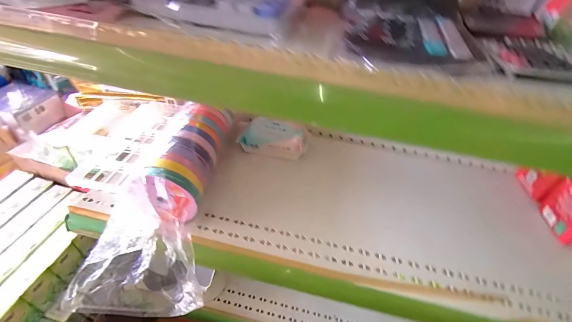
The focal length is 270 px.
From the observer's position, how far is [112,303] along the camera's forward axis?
0.31 metres

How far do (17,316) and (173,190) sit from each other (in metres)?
0.36

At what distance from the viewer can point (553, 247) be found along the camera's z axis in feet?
1.53

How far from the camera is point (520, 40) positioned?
0.29 m

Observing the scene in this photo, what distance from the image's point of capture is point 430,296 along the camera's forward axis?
372 millimetres

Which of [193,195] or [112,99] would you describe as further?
[112,99]

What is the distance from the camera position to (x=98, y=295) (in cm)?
31.1

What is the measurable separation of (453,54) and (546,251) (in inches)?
17.89

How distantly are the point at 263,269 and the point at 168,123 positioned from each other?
37.6 centimetres

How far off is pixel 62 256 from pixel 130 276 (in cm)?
30.2

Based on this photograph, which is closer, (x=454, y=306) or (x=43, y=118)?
(x=454, y=306)

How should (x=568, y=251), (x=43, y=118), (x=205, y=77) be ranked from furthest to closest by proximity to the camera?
(x=43, y=118)
(x=568, y=251)
(x=205, y=77)

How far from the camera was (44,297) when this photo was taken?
0.50m

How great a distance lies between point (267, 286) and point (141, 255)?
363 millimetres

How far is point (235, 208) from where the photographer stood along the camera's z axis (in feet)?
1.75

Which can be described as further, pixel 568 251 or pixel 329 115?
pixel 568 251

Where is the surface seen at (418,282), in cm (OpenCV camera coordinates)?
(19.0, 17.4, 38.6)

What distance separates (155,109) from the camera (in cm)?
66.0

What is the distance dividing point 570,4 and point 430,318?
424mm

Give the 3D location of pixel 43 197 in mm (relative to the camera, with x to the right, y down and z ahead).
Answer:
(-543, 81, 603)

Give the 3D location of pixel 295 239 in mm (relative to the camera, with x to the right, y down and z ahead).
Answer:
(14, 122, 421)

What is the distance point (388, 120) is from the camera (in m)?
0.19

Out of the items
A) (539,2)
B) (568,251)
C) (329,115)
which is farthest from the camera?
(568,251)
